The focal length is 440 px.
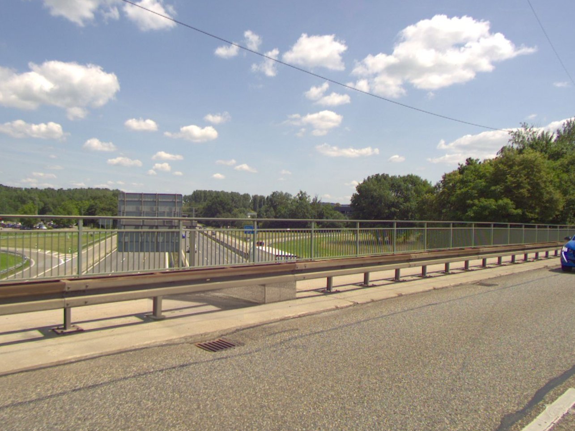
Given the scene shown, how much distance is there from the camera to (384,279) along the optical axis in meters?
10.9

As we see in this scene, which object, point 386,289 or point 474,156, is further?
point 474,156

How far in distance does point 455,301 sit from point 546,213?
37.1 metres

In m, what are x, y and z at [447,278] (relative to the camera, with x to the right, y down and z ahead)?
(3.89, 1.51, 11.60)

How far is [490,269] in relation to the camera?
1393cm

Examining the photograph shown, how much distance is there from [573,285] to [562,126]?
7419 centimetres

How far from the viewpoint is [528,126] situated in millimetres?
81792

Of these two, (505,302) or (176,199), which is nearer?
(505,302)

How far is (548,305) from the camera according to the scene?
28.6ft

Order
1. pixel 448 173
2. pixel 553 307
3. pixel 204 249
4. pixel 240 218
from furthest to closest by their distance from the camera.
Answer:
pixel 448 173, pixel 240 218, pixel 204 249, pixel 553 307

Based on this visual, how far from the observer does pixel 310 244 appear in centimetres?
1386

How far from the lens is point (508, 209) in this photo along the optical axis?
4001cm

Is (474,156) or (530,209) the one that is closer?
(530,209)

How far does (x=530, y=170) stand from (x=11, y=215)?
42748 millimetres

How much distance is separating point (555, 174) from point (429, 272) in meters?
42.1

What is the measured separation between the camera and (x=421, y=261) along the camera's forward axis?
11111 millimetres

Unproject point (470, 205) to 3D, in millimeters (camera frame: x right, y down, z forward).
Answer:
(17297, -927, 45317)

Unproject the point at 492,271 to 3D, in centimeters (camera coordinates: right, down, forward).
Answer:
(572, 154, 1343)

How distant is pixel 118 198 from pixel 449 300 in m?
27.7

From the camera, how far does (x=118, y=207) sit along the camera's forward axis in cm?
3163

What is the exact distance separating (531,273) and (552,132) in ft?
262

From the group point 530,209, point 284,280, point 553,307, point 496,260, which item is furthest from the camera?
point 530,209

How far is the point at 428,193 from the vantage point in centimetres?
4966
